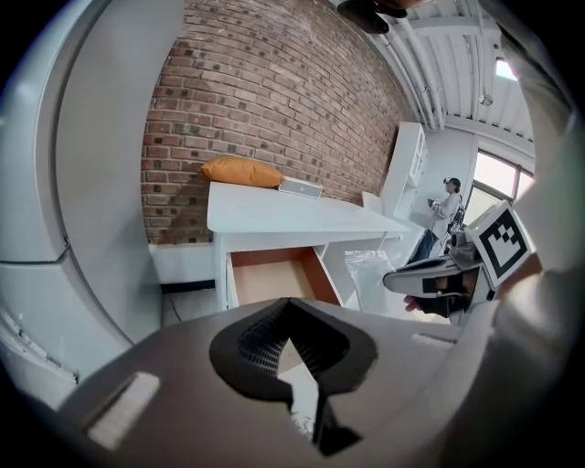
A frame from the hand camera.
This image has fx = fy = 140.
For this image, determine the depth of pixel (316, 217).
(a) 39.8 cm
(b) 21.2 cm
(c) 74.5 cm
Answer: (a) 39.8 cm
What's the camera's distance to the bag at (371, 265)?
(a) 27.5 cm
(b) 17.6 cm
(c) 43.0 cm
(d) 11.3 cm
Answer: (b) 17.6 cm
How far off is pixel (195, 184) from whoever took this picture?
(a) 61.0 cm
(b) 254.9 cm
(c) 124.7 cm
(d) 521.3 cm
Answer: (a) 61.0 cm
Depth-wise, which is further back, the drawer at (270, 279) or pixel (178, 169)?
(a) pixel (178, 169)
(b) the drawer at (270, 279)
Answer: (a) pixel (178, 169)
